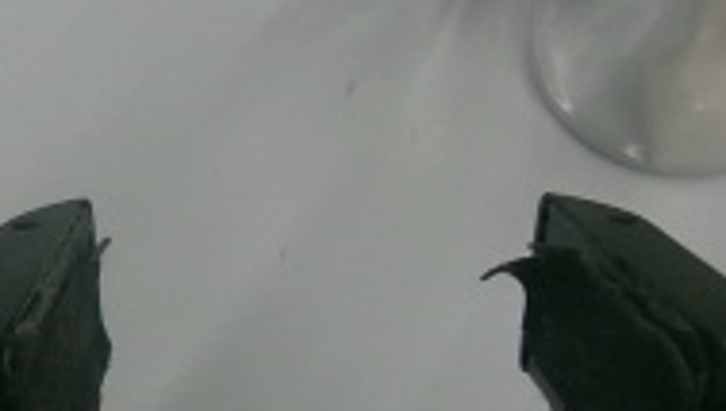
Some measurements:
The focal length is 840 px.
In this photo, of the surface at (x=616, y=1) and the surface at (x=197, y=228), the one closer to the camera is the surface at (x=197, y=228).
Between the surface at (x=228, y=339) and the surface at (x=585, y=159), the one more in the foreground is the surface at (x=228, y=339).
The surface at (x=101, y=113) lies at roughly nine inches from the camera.
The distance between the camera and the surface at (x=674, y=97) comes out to ten inches.
